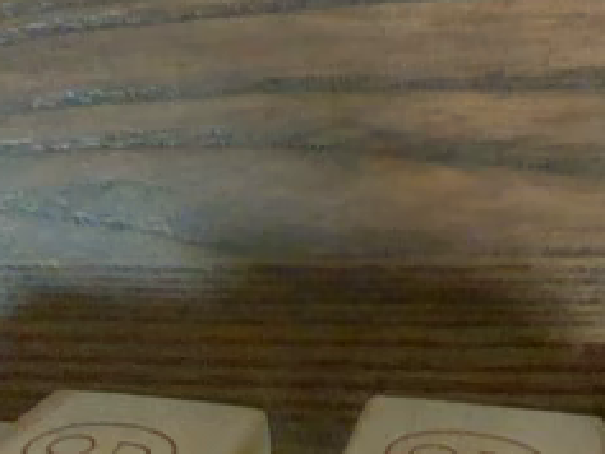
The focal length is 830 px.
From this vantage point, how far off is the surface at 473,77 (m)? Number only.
0.09
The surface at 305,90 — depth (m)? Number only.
0.10
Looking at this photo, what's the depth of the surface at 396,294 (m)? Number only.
0.10
